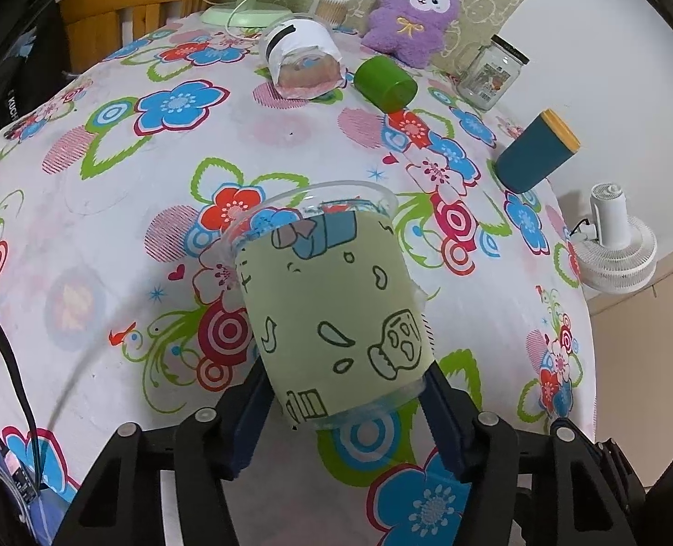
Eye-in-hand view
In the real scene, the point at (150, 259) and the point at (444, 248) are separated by seven inches, point to point.
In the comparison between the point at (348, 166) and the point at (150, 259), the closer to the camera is the point at (150, 259).
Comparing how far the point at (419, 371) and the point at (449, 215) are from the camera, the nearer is the point at (419, 371).
